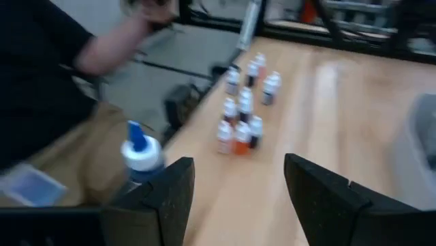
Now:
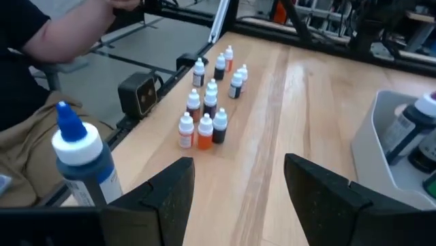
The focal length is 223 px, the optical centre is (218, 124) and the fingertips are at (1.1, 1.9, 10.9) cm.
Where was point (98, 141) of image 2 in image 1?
[157, 151]
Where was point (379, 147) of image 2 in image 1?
[417, 151]
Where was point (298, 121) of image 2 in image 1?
[332, 125]
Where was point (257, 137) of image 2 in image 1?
[291, 142]
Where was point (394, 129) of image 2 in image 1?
[432, 132]
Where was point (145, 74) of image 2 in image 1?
[183, 85]
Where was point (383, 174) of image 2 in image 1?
[421, 179]
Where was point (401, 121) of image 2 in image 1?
out of view
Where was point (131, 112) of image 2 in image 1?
[174, 121]
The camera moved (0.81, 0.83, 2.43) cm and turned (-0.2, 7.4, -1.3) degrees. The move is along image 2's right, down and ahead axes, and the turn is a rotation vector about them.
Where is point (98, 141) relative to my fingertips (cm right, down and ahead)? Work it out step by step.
Same point in image 1: (157, 151)
Lens distortion: small
With the camera's turn undone = (157, 151) rotated by (0.2, -7.4, 1.3) degrees = (124, 150)
Disparity in x = 124 - 98 = 26 px
Pixels from centre = 124 - 218 = -94 px
Depth = (focal length * move right - pixels from centre * move ahead) / disparity = (223 * 0.81 - (-94) * 2.43) / 26 = (180.63 - (-228.42)) / 26 = 409.05 / 26 = 15.7 cm
Right of the camera ≈ -8.6 cm
Down from the camera ≈ 1.2 cm
From the fingertips = (right, down, depth) - fingertips = (-8.6, 1.2, 15.7) - (1.1, 1.9, 10.9) = (-9.7, -0.7, 4.8) cm
Between the fingers? no
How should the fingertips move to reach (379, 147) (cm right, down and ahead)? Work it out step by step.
Same point in image 1: (417, 151)
Lens distortion: small
With the camera's turn undone = (417, 151) rotated by (0.2, -7.4, 1.3) degrees = (370, 151)
Disparity in x = 370 - 379 = -9 px, too small to triangulate
Depth ≈ 22.8 cm
Right of the camera = (x - centre x) * depth / focal length = (379 - 218) * 22.8 / 223 = 16.5 cm
Down from the camera = (y - centre y) * depth / focal length = (147 - 124) * 22.8 / 223 = 2.4 cm
From the fingertips = (right, down, depth) - fingertips = (16.5, 2.4, 22.8) - (1.1, 1.9, 10.9) = (15.4, 0.5, 11.9) cm
Between the fingers? no
